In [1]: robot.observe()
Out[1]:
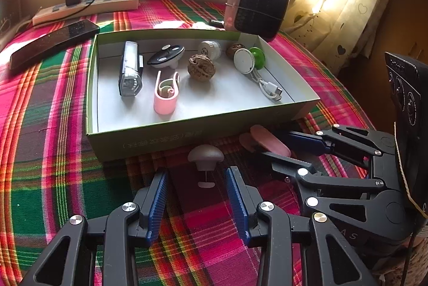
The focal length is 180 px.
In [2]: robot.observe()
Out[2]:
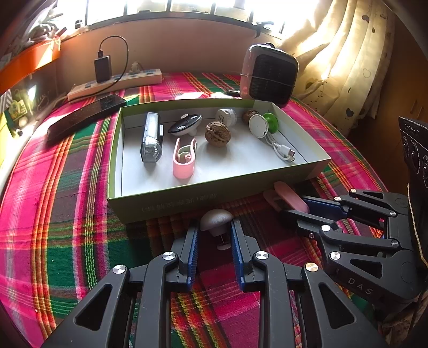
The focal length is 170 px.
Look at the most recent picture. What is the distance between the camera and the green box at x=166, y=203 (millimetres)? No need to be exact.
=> 115 mm.
